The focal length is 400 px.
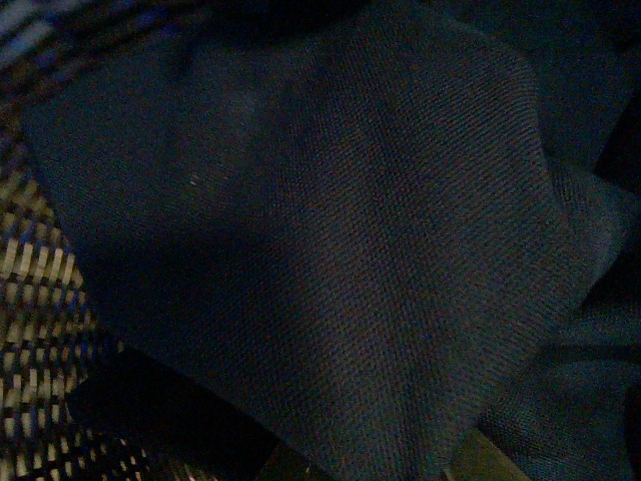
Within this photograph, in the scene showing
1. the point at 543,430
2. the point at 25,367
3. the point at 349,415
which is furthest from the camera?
the point at 25,367

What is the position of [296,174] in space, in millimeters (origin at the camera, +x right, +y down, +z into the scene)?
(-4, -13, 74)

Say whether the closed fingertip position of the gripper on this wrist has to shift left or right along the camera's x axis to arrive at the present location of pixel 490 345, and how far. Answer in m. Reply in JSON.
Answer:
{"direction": "right", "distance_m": 0.020}

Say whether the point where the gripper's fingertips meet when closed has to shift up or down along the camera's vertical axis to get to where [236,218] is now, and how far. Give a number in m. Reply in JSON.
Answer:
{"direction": "up", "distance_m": 0.028}

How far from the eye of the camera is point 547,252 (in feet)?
0.230

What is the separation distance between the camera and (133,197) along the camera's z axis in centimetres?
9.1

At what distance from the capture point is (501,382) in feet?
0.217

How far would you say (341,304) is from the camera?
6.6 centimetres

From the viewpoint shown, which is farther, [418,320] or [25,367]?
[25,367]

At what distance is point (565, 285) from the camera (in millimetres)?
70

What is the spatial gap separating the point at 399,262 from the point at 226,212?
0.035m

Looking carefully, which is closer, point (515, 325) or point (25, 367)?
point (515, 325)

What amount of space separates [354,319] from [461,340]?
0.058 ft

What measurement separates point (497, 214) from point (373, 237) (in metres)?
0.022

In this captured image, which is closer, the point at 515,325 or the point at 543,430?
the point at 515,325

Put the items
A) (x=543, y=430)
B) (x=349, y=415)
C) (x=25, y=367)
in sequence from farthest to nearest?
1. (x=25, y=367)
2. (x=543, y=430)
3. (x=349, y=415)

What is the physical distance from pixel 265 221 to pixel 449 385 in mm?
42

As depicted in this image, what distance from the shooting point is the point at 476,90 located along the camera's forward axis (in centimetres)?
7.4

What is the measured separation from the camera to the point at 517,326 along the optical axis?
2.64 inches

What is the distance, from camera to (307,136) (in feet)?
0.251

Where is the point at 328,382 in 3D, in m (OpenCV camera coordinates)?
(0.001, 0.022, 0.063)

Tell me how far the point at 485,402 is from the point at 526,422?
3.6cm

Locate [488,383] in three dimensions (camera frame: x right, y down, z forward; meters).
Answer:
(0.027, 0.023, 0.065)

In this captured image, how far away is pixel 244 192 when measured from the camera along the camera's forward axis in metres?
0.079

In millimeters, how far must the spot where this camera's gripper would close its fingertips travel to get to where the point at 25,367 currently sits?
164

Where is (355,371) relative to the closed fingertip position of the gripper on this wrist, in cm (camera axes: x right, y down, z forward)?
(-0.2, -0.2, -3.7)
